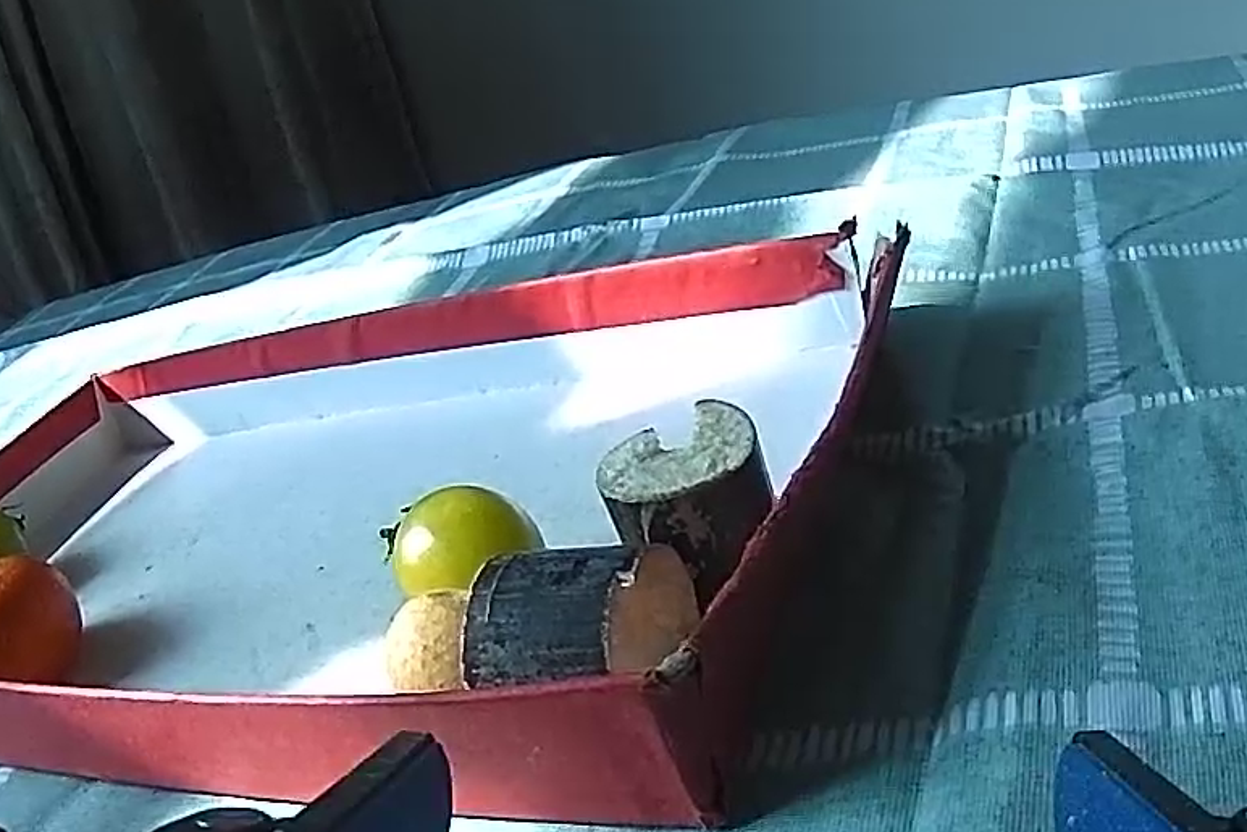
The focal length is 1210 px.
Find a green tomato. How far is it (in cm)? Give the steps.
Location: (448, 533)
Edges: (393, 572), (512, 504)
Size in pixels = sqrt((512 - 393)^2 + (572 - 504)^2) = 137 px
Real size: about 3.1 cm
Distance from the camera = focal length * real size / size in pixels = 1210 * 3.1 / 137 = 27.4 cm
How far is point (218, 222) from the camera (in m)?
1.195
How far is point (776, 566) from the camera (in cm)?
22.8
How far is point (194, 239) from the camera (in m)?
1.136
